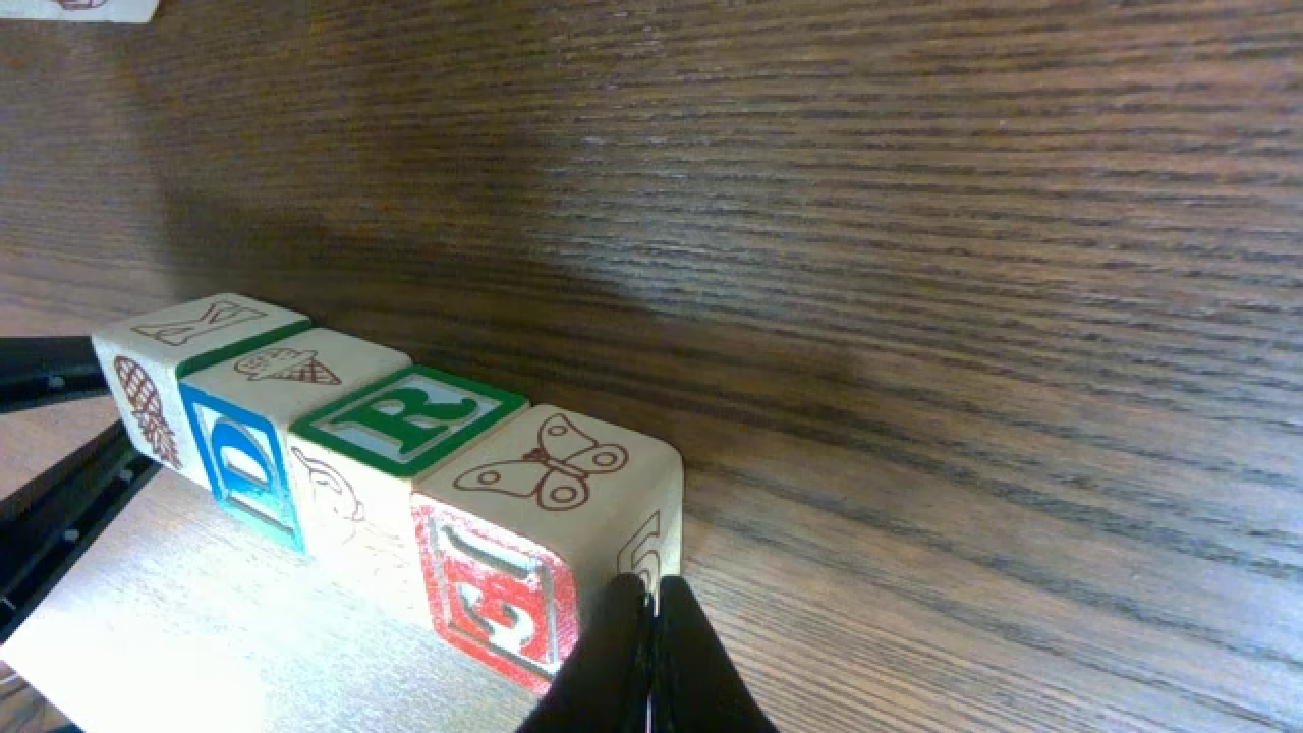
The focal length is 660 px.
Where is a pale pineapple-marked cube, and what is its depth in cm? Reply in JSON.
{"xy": [269, 385], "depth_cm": 11.8}
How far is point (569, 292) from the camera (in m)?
0.106
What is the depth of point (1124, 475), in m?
0.075
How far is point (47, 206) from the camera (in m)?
0.191
